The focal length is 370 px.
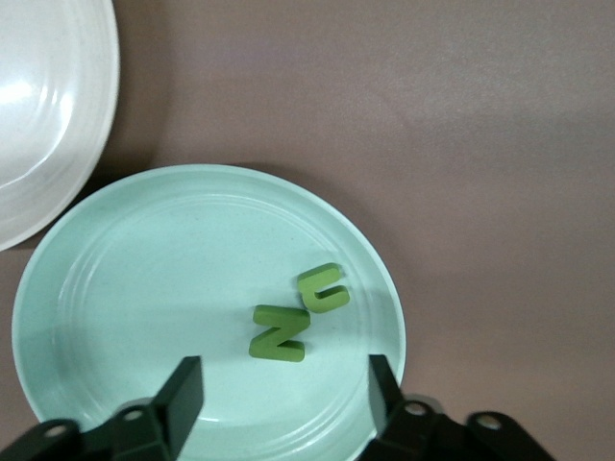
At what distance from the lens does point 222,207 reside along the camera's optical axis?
0.194 meters

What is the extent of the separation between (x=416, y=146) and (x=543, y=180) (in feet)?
0.245

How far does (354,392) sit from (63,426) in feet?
0.500

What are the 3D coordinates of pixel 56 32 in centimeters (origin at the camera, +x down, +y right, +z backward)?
(-9.4, -11.9, -17.3)

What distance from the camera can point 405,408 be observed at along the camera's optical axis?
0.110 meters

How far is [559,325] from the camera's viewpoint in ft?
0.744

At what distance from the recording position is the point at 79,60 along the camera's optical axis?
0.572 ft

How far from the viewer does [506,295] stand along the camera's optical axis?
220 millimetres

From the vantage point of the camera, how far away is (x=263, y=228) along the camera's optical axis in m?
0.199

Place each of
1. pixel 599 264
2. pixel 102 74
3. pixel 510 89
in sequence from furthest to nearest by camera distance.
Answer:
pixel 599 264
pixel 510 89
pixel 102 74

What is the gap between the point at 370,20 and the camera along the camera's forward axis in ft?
0.592

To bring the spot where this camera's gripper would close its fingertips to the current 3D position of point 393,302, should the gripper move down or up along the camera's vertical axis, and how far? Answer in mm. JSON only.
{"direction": "up", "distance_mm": 24}

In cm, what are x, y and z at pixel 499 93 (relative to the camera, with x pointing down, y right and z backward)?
(-7.2, 9.9, -19.1)

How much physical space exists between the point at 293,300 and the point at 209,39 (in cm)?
14.1

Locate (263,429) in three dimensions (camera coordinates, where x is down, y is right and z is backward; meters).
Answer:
(0.123, -0.028, -0.229)

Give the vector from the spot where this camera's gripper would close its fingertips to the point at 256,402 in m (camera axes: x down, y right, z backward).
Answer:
(0.044, -0.022, -0.062)

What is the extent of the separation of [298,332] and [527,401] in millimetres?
161

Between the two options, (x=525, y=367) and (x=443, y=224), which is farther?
(x=525, y=367)

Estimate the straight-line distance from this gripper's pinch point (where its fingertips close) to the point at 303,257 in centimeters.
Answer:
6.1

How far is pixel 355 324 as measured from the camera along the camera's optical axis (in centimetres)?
21.0

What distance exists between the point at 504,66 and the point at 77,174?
0.217 m

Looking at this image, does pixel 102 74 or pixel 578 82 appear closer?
pixel 102 74

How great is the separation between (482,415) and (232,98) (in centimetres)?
17.0

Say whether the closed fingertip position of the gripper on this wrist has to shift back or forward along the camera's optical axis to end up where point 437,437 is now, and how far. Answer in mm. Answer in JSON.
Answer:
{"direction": "back", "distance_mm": 62}

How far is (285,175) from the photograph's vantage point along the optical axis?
19.8 cm

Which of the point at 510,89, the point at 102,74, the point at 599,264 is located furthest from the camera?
the point at 599,264
